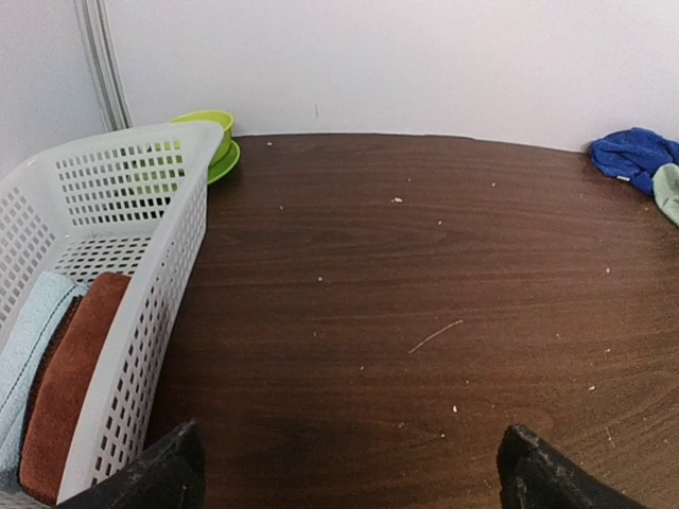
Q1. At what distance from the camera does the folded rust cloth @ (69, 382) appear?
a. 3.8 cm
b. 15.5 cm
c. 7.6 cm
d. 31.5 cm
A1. b

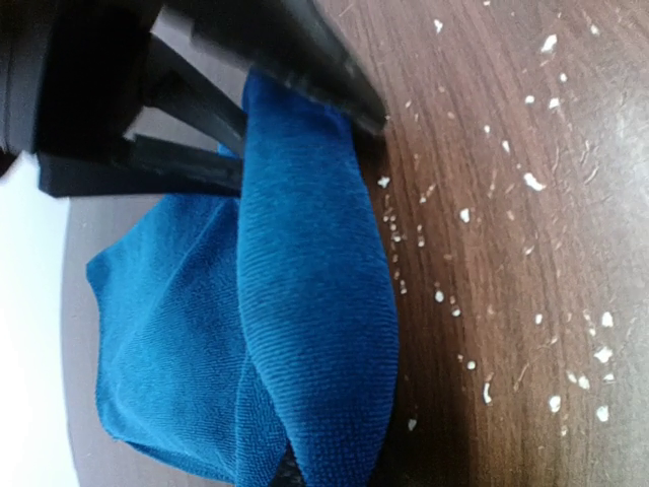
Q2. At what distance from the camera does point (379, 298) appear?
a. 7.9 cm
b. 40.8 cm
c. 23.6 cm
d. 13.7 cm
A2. a

